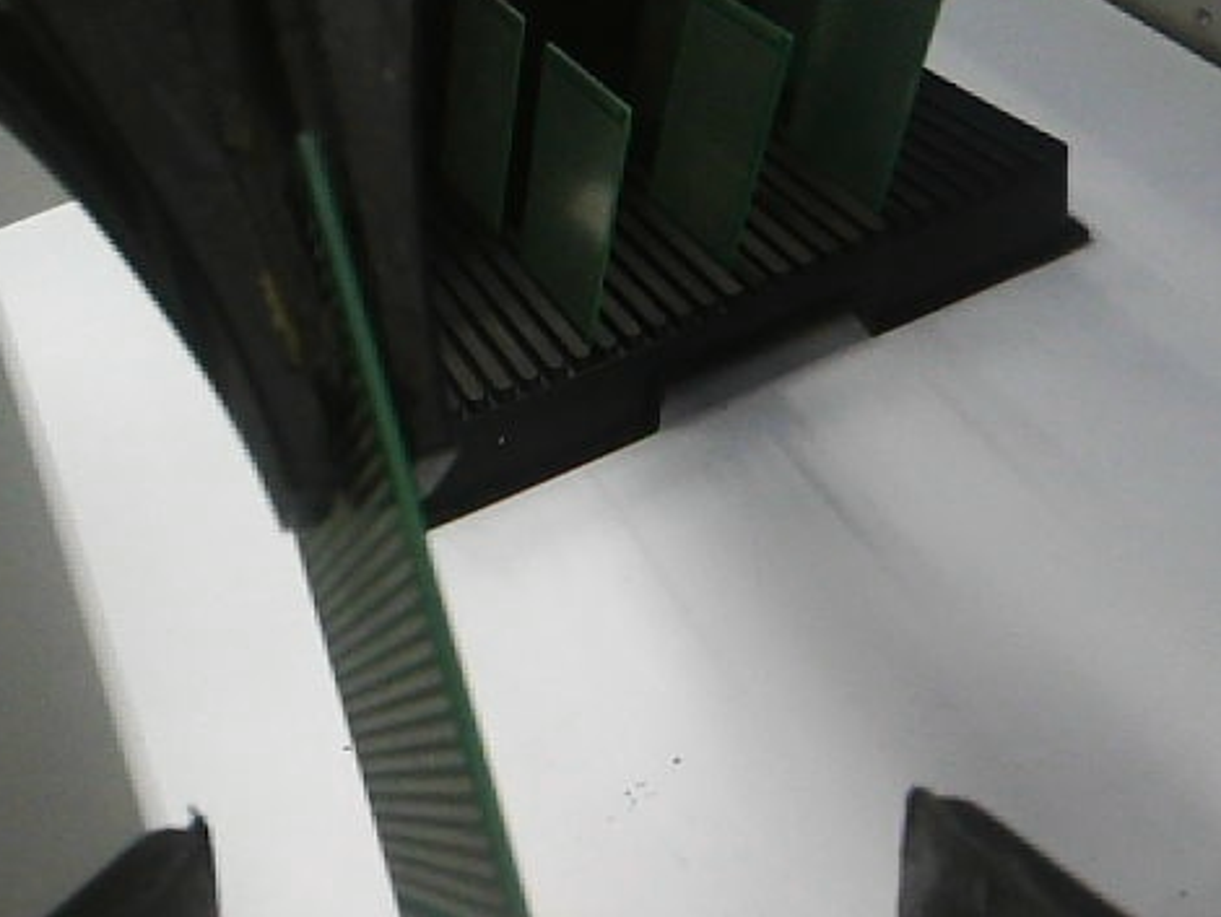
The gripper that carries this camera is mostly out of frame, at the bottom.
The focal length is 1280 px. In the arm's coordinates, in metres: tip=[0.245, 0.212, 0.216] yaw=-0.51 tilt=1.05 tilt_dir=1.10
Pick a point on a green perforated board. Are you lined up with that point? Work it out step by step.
Green perforated board: pixel (733, 53)
Going straight down, the gripper lands at: (565, 908)
Error right in the image ≈ 0.053 m
Error up in the image ≈ 0.342 m
Image right, in the arm's axes = (cos(yaw), sin(yaw)) = (cos(-0.51), sin(-0.51)) = (0.873, -0.488)
Image up, in the arm's axes = (-sin(yaw), cos(yaw)) = (0.488, 0.873)
Move = error right × image right + error up × image up = 0.053 × (0.873, -0.488) + 0.342 × (0.488, 0.873) = (0.213, 0.273) m
New position = tip + move = (0.245, 0.212) + (0.213, 0.273) = (0.458, 0.485) m
Length of the move = √(0.213² + 0.273²) = 0.346 m
Lined up (within 0.02 m)? 0.346 ≥ 0.02, so no
